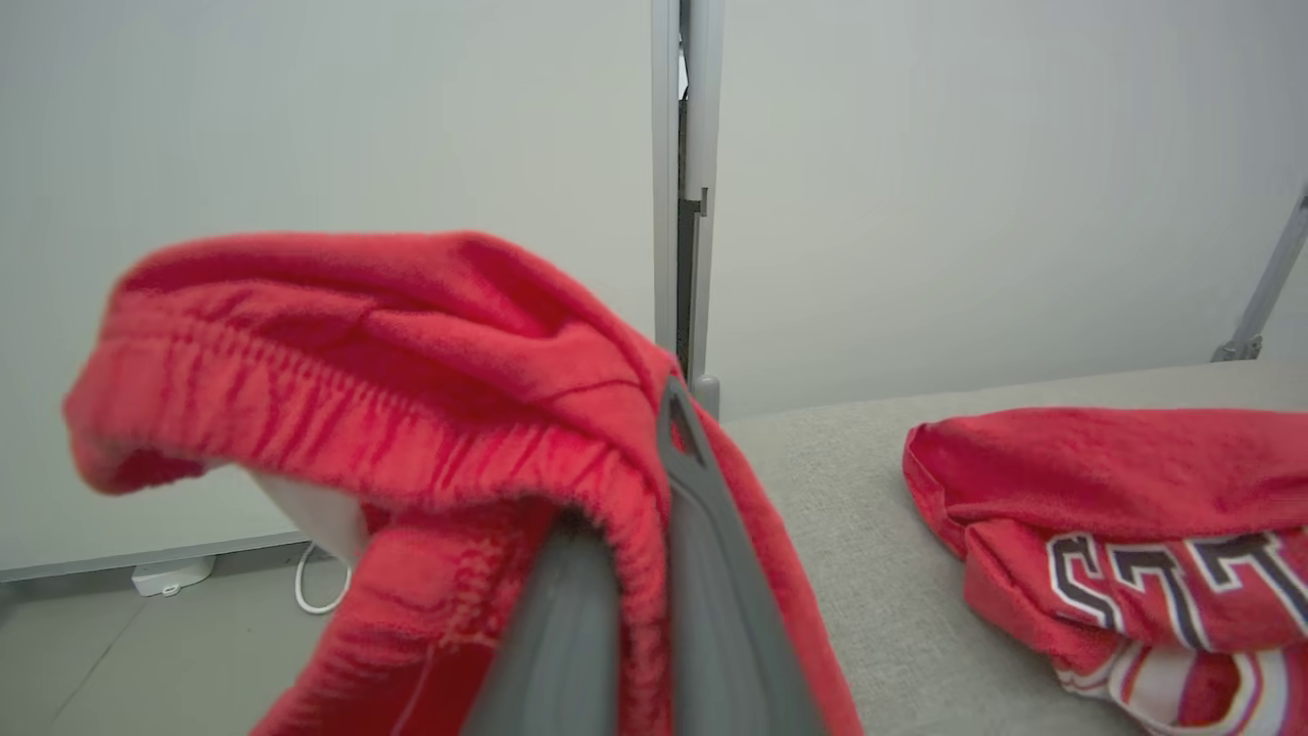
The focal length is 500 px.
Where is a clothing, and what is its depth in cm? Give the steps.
Pixel: (1119, 517)
Endpoints: (1105, 410), (1105, 698)
Apparent span = 698 - 410 = 288 px
Actual span: about 11.9 cm
Distance from the camera = focal length * actual span / apparent span = 500 * 11.9 / 288 = 20.7 cm
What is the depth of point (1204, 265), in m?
0.823
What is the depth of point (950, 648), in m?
0.226
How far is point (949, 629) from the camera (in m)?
0.235
